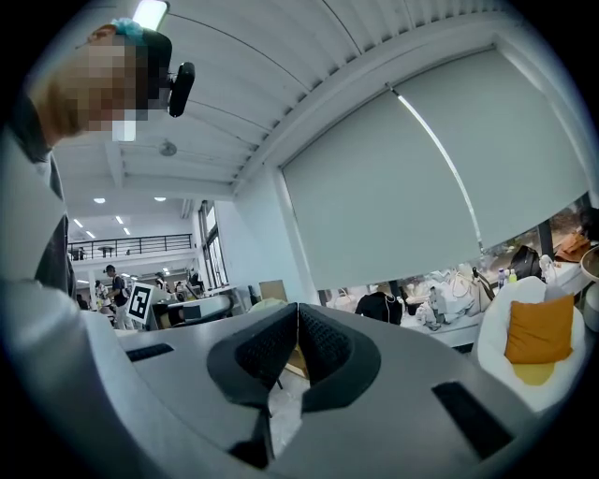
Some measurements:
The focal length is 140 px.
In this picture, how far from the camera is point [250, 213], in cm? 223.3
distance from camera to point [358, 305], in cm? 107.0
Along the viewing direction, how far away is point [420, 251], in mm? 960
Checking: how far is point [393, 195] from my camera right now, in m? 1.081
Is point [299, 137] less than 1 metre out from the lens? No
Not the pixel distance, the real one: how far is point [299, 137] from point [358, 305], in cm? 197.2
